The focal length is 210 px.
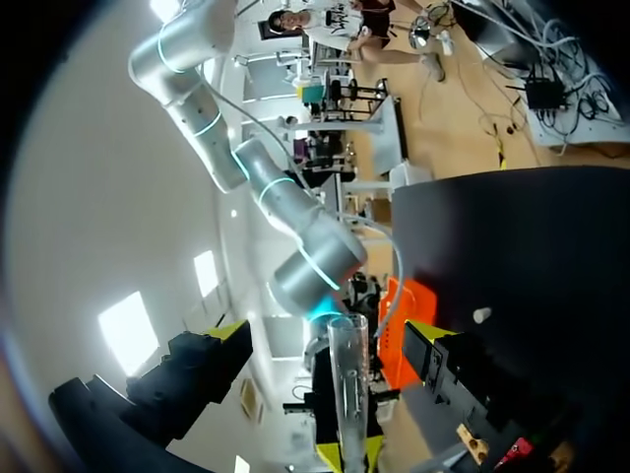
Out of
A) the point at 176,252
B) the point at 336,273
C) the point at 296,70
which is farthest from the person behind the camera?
the point at 296,70

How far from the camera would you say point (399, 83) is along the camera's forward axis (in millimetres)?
1558

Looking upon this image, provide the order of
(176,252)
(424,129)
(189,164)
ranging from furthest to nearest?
1. (189,164)
2. (176,252)
3. (424,129)

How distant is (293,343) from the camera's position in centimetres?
561.5

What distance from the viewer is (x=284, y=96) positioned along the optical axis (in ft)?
14.230

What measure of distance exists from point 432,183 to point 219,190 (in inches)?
146.60

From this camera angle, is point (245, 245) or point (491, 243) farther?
point (245, 245)

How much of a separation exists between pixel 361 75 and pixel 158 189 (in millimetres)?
3292

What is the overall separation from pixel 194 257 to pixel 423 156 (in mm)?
2981

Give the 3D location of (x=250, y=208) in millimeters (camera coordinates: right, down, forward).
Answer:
(-1827, -938, 4821)

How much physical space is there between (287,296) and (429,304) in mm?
295

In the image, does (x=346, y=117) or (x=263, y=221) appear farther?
(x=263, y=221)

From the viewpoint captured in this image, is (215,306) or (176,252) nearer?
(176,252)

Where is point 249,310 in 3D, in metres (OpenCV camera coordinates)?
(-1.737, 1.465, 4.419)

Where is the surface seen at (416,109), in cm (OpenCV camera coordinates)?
(80.6, -120.9, 142.8)

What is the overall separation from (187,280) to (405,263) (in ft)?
8.703

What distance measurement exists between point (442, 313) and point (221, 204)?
3.815 meters

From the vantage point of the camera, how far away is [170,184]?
6.372 feet

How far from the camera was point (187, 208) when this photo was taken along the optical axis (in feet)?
7.793

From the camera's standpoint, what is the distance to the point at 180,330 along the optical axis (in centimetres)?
187.2

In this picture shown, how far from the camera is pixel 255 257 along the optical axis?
5043mm

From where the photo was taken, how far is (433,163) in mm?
1400

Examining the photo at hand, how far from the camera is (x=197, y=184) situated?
104.50 inches
